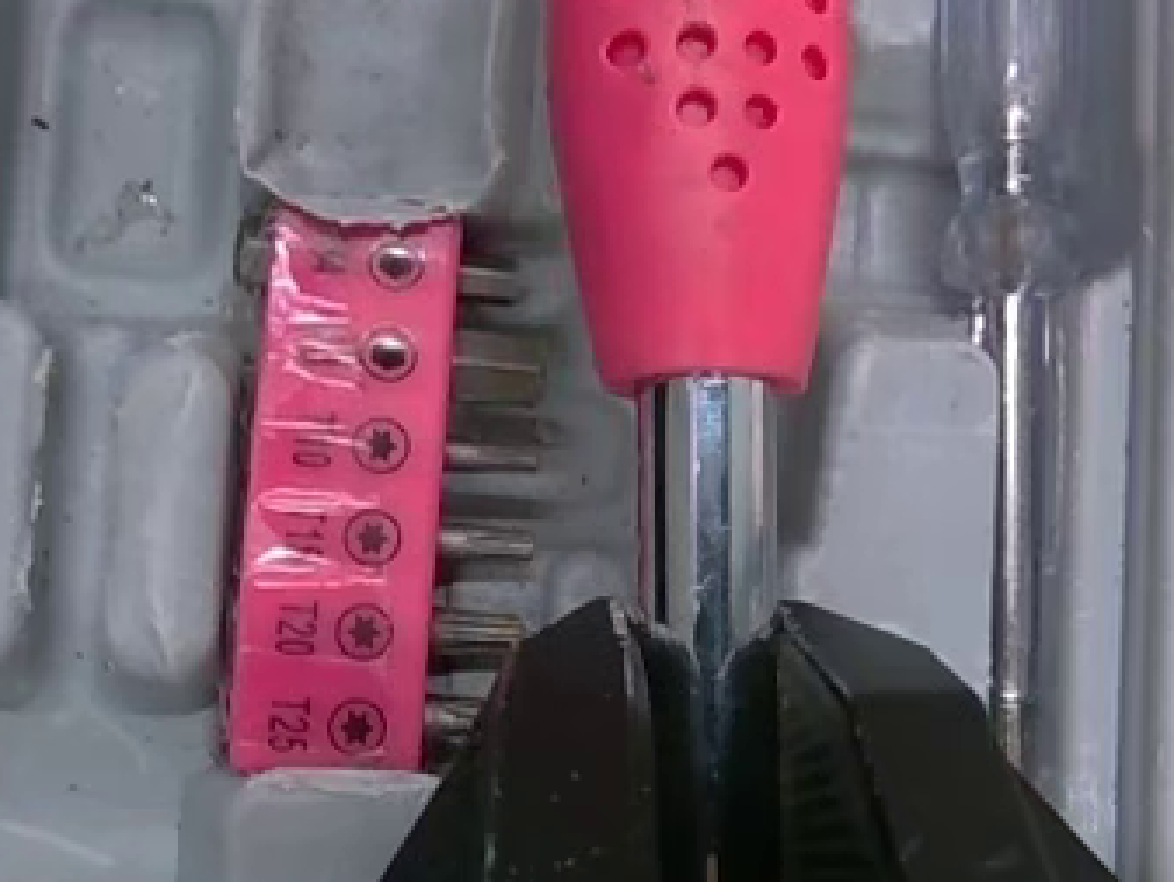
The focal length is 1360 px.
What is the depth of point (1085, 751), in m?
0.119
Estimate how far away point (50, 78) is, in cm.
12.2
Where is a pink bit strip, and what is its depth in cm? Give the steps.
Pixel: (360, 315)
Edge pixels: (321, 763), (362, 228)
Apparent size = sqrt((362 - 321)**2 + (763 - 228)**2) = 537 px
Actual size ~ 4.4 cm
Depth = focal length * actual size / apparent size = 1360 * 4.4 / 537 = 11.1 cm
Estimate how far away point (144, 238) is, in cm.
12.4
